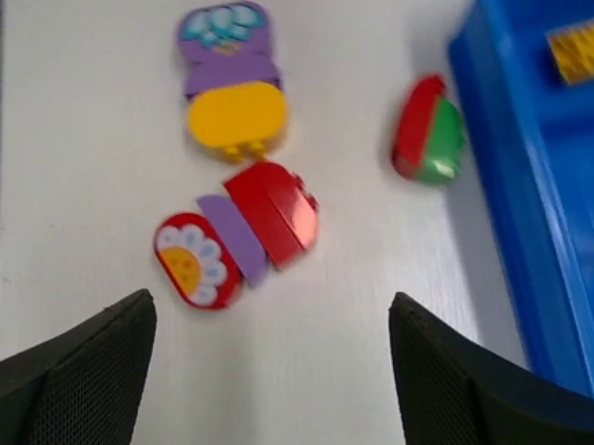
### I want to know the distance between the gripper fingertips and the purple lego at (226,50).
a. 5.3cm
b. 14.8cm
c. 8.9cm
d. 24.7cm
d

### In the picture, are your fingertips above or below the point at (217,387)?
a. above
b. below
a

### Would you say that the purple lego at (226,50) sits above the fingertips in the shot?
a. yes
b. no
a

